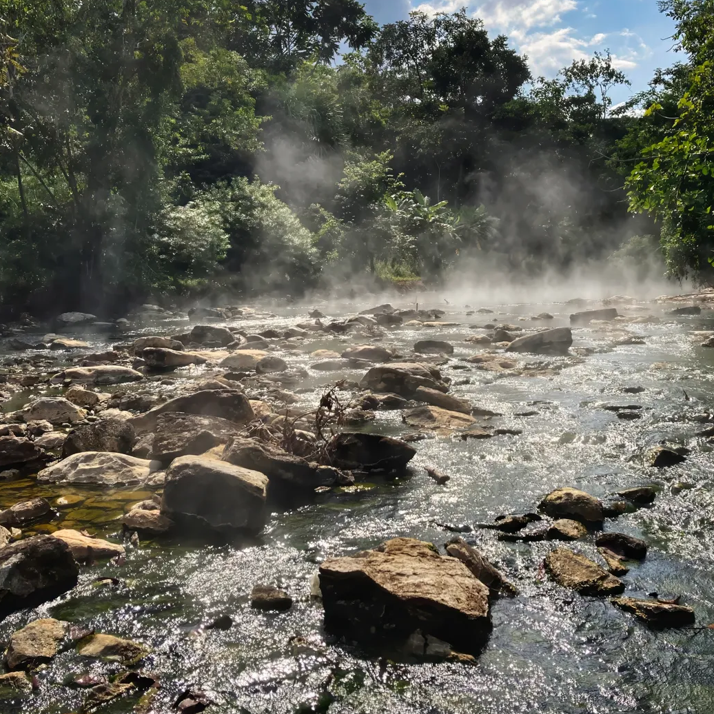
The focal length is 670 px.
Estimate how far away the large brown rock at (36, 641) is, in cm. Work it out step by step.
Opposite edges: (5, 662), (69, 625)
Real span ≈ 33.1 cm
Span in pixels = √((69 − 5)² + (662 − 625)²) = 74 px
Distance from the camera = focal length × real span ÷ span in pixels = 670 × 33.1 ÷ 74 = 299.7 cm
